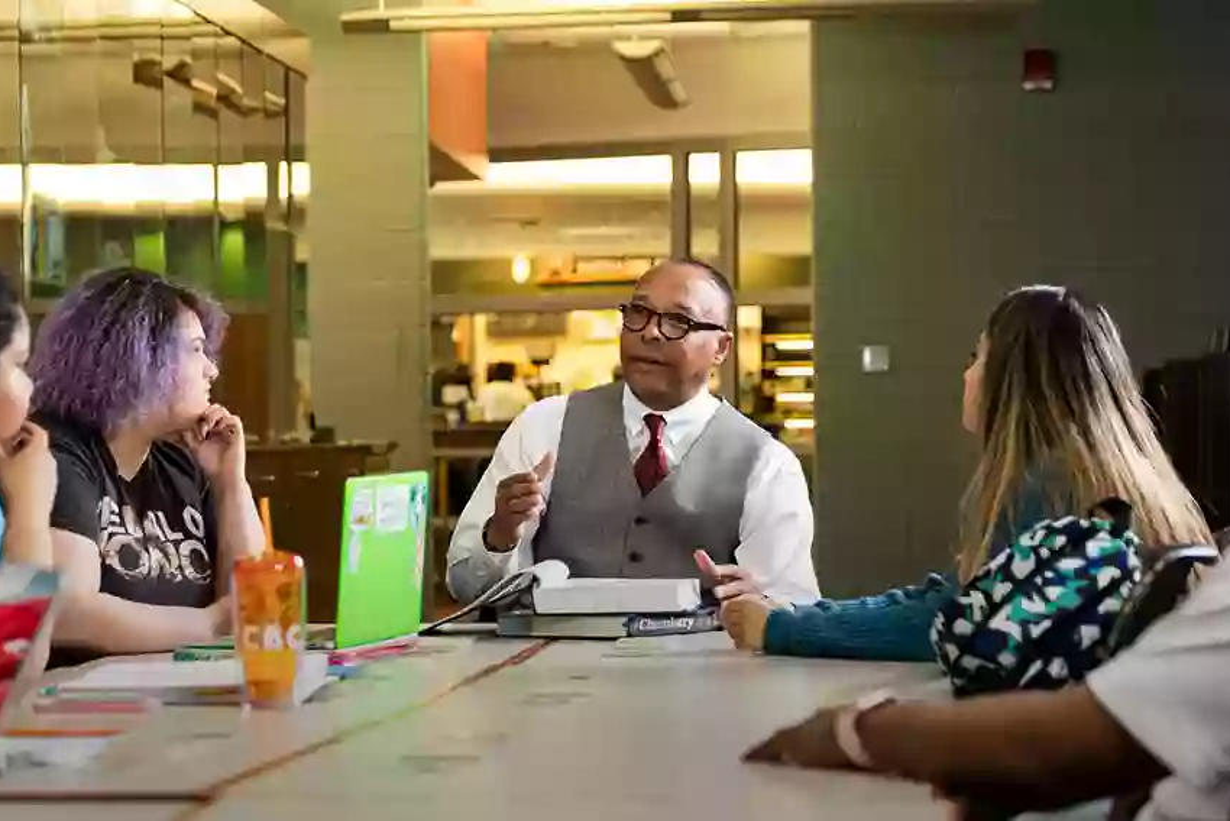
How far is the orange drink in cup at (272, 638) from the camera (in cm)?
238.9
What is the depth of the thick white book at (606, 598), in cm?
327.3
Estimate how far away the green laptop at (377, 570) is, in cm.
294.9
